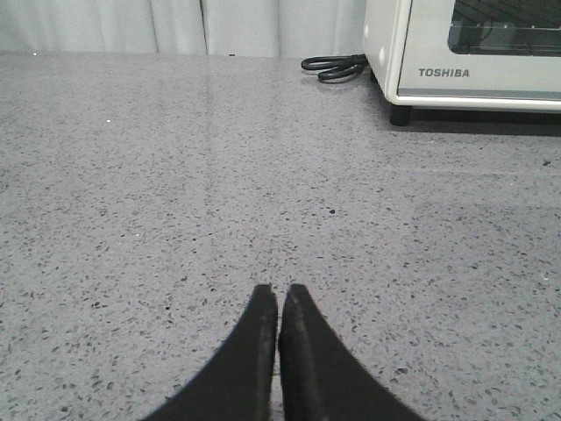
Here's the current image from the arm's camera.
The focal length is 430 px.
Using the gripper's own axes, the move from the fingertips to the cream-white oven is 0.15 metres to the right, 0.05 metres up and 0.27 metres forward.
